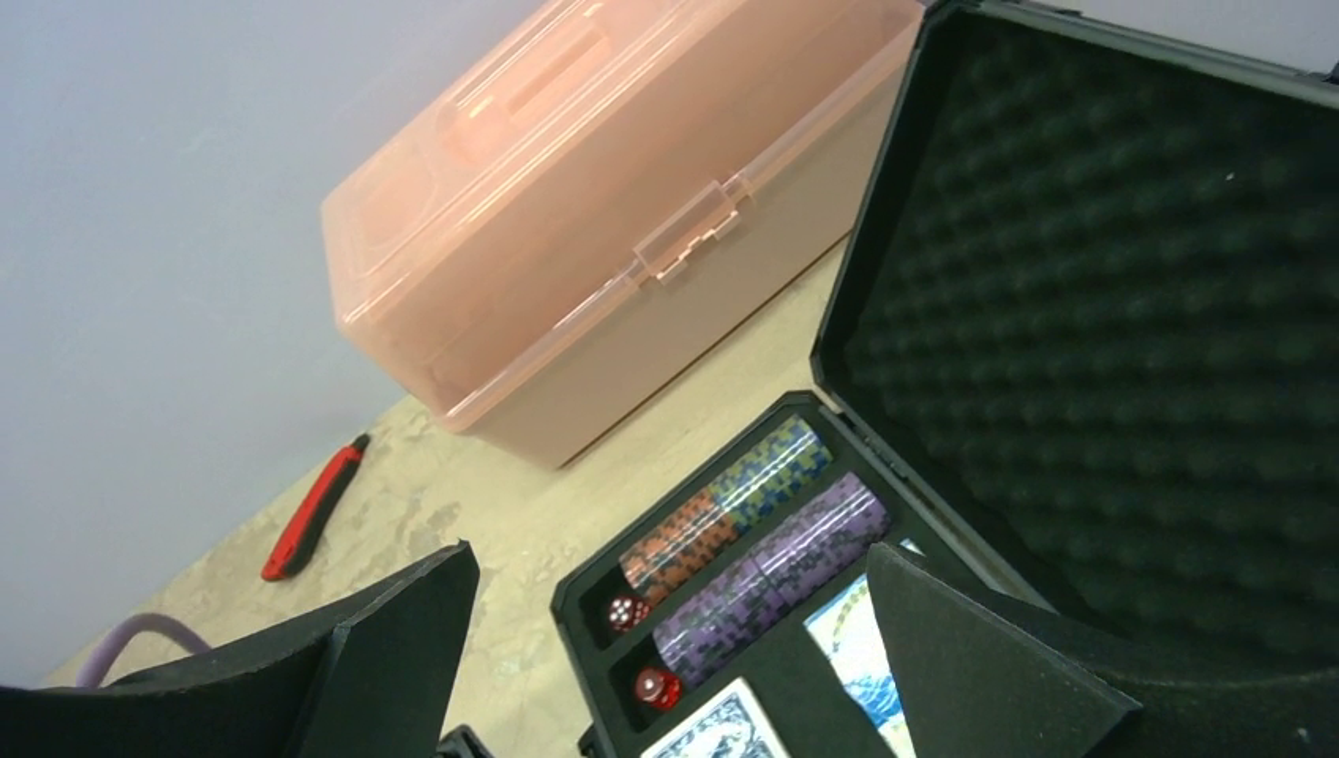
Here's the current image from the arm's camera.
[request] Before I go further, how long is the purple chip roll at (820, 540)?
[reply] 6.7 centimeters.
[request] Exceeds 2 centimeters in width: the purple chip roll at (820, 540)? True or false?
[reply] True.
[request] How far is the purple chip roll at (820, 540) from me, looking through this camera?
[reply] 34.0 centimeters.
